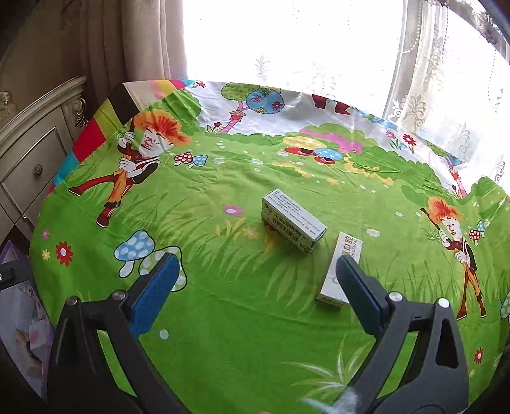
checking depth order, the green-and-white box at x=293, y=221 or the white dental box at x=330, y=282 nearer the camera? white dental box
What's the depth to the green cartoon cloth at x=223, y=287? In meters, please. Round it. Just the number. 0.17
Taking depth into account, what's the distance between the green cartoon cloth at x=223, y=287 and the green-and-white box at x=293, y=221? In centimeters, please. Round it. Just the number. 9
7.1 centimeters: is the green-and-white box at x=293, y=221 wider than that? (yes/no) No
